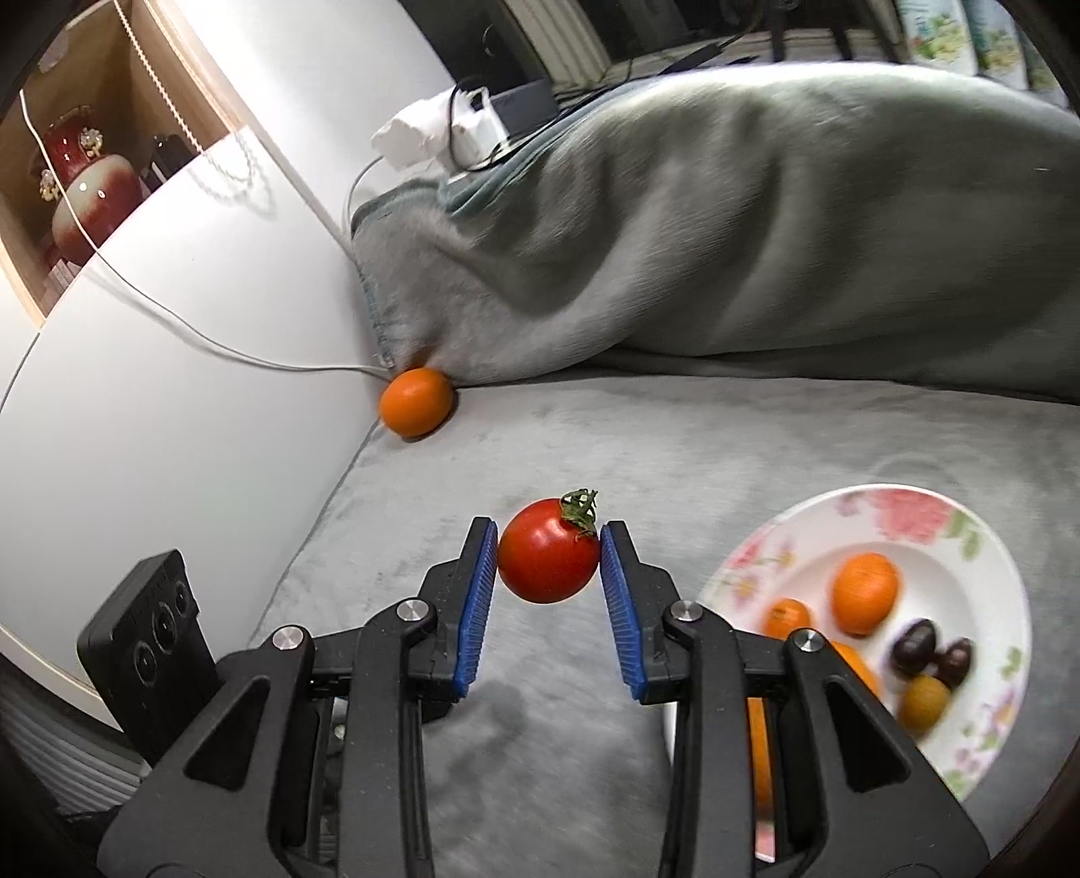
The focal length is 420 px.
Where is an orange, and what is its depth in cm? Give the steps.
Location: (418, 400)
Endpoints: (389, 429), (443, 375)
Apparent size = √((443 − 389)² + (429 − 375)²) = 76 px
Physical size ≈ 7.6 cm
Depth = focal length × physical size / apparent size = 420 × 7.6 / 76 = 42.0 cm
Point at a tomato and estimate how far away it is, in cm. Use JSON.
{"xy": [549, 547], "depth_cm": 11.3}
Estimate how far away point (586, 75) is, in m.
0.70
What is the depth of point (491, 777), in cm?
17.0
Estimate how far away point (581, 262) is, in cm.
27.3
